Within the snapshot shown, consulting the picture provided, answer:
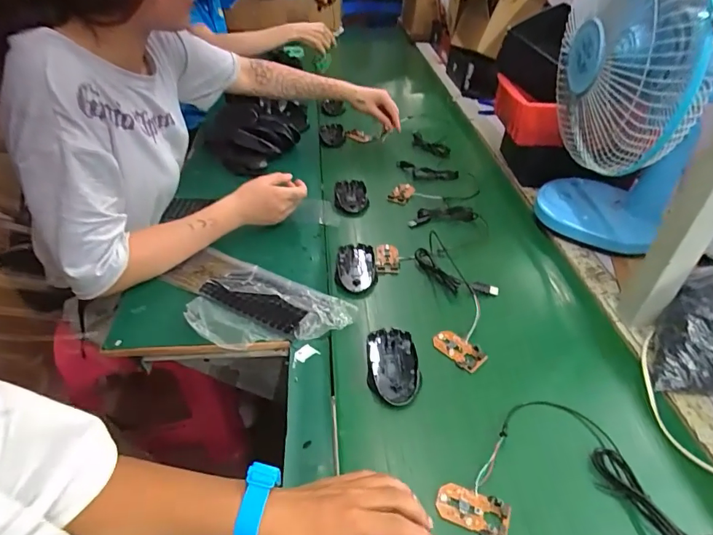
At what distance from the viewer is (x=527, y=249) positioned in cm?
82.2

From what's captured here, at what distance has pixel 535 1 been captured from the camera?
4.081ft

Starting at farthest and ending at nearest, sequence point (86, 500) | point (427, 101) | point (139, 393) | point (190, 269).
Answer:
point (427, 101) → point (139, 393) → point (190, 269) → point (86, 500)

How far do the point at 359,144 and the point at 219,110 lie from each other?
37.9 cm

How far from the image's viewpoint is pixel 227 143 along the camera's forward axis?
40.40 inches

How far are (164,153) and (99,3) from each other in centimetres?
21.9

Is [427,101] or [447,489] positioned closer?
[447,489]

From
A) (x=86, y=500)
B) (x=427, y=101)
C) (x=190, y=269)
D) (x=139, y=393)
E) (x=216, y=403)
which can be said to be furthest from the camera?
(x=427, y=101)

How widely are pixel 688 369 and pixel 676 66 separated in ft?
1.193

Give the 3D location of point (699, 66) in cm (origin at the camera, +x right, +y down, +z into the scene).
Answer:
(39.2, -22.9, 50.7)

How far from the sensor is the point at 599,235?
0.760 metres

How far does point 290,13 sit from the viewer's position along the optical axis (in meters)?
1.671

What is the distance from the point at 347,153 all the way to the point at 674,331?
79.0 centimetres

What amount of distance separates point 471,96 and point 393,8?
3.943 ft

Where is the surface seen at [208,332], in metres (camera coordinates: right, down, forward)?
(-0.194, 0.086, 0.583)

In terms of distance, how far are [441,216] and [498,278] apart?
0.161 meters

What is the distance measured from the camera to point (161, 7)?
59.3 cm

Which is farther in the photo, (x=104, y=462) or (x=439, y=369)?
(x=439, y=369)

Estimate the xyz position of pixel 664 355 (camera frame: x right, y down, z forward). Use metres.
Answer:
(0.388, 0.111, 0.561)

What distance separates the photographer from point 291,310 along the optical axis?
0.628 metres

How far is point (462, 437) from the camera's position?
611mm

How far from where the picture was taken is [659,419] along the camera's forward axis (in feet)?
1.729

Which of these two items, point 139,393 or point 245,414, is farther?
point 245,414
